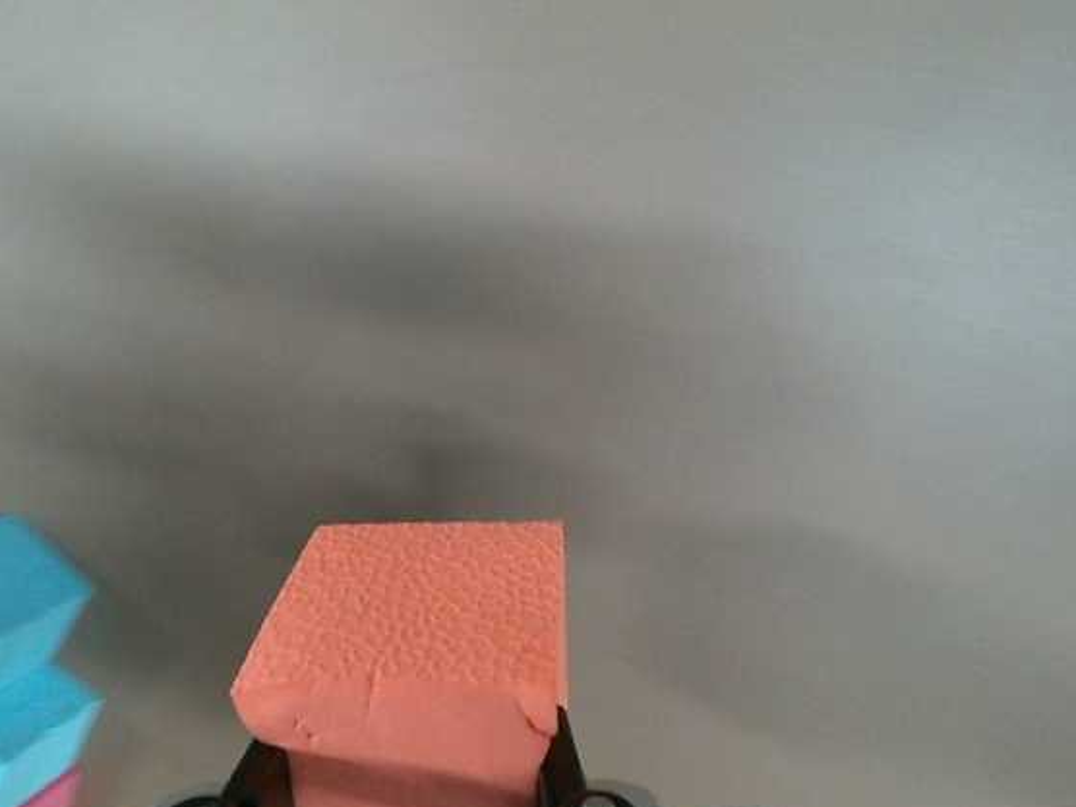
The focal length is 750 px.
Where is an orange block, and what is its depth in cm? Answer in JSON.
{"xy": [405, 668], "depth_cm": 12.5}
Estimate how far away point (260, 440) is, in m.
0.327
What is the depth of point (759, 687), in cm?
28.8
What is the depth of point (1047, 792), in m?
0.265
